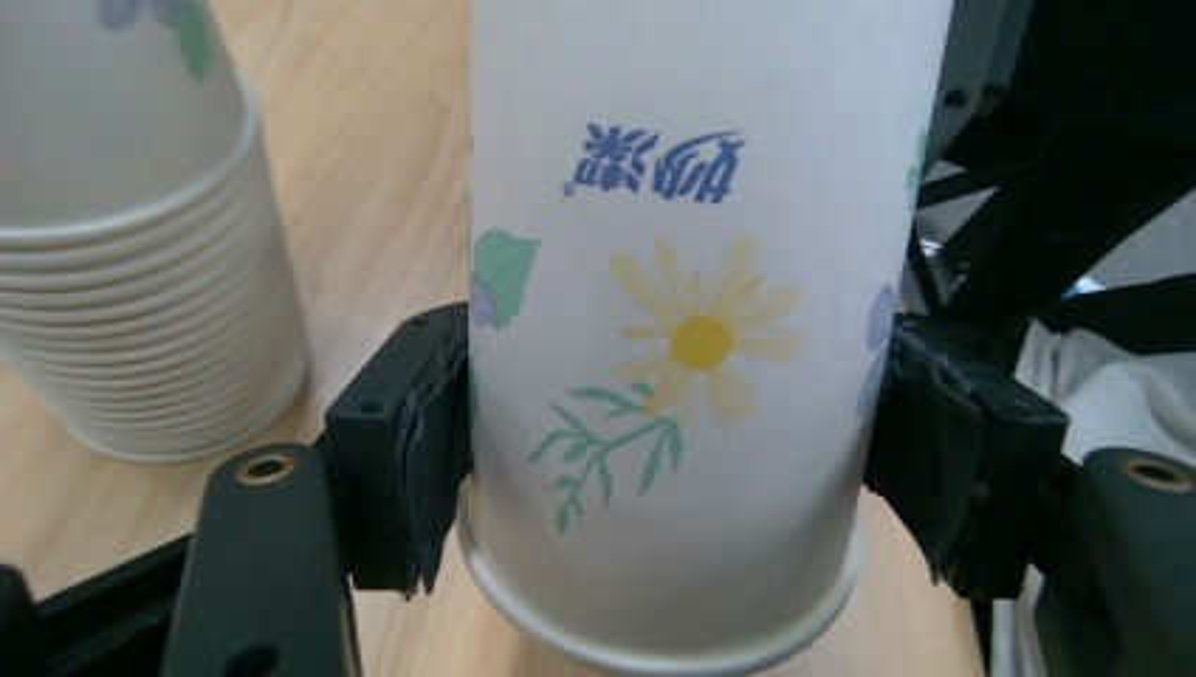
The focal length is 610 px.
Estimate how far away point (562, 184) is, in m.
0.065
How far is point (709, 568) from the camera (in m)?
0.074
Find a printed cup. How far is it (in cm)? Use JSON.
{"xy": [700, 128], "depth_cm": 5.9}
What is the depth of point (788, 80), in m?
0.058
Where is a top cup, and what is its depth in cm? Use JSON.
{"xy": [122, 102], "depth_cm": 10.3}
